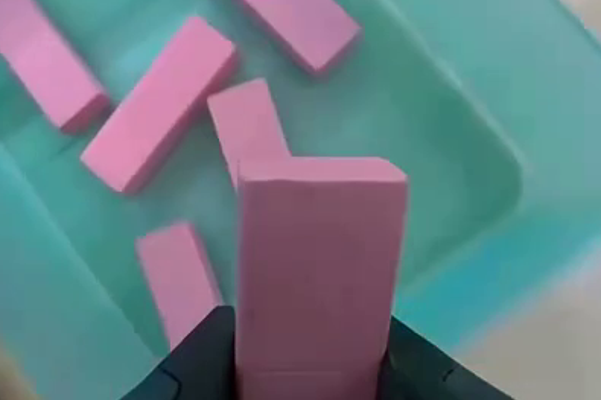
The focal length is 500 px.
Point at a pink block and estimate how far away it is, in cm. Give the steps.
Location: (49, 67)
Edges: (11, 67), (58, 32)
Size in pixels = sqrt((58 - 11)**2 + (67 - 32)**2) = 59 px
Actual size ~ 2.6 cm
Distance = focal length * actual size / size in pixels = 500 * 2.6 / 59 = 22.0 cm
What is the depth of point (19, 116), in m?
0.23
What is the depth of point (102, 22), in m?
0.22
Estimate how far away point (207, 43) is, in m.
0.20
